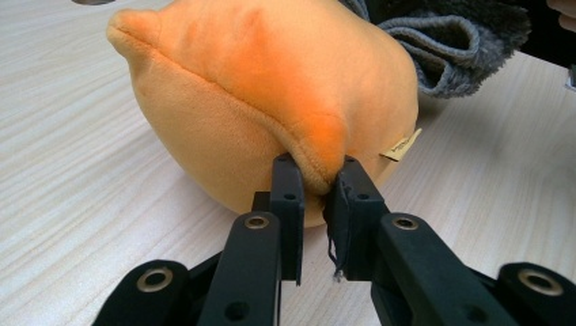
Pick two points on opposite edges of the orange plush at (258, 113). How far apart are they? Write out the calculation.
Physical size ≈ 12.3 cm
Opposite edges: (144, 113), (416, 113)
Apparent size = 416 - 144 = 272 px
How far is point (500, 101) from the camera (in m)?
0.259
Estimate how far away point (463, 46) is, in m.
0.169
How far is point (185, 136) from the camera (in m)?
0.105
